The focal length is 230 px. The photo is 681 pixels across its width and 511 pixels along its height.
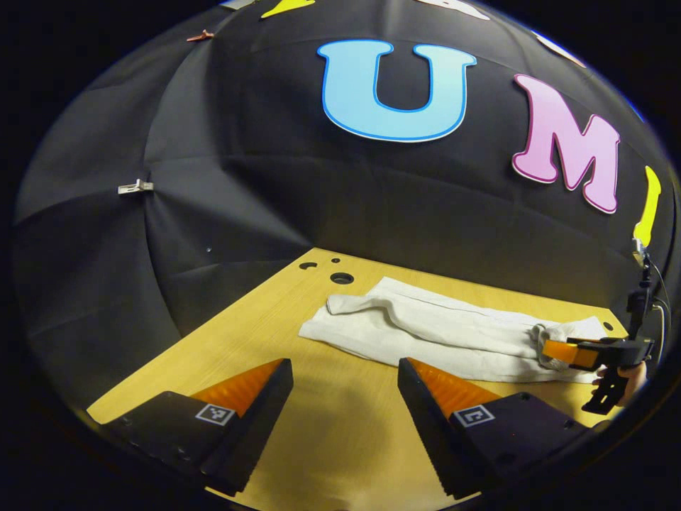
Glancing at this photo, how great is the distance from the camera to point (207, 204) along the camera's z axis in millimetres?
508

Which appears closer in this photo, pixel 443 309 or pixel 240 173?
pixel 443 309

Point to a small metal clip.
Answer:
[135,187]

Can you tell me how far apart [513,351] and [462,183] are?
0.36 m

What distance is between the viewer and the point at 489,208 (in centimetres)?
38.7

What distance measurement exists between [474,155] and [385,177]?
0.19m

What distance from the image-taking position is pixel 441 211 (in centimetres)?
43.4

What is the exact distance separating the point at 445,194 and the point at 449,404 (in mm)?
428

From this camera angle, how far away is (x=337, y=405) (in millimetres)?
205

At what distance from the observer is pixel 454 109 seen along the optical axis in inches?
11.75

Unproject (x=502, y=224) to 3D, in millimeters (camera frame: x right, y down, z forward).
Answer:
(347, -78, 394)

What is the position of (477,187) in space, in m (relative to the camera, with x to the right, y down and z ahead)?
(0.270, -0.155, 0.373)

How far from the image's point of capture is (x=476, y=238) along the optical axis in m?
0.44

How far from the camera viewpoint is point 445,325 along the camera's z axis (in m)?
0.33

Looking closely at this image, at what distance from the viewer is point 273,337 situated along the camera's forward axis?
0.996 ft

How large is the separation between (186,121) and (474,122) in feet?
2.24

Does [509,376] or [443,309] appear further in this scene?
[443,309]

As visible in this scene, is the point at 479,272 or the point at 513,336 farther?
the point at 479,272
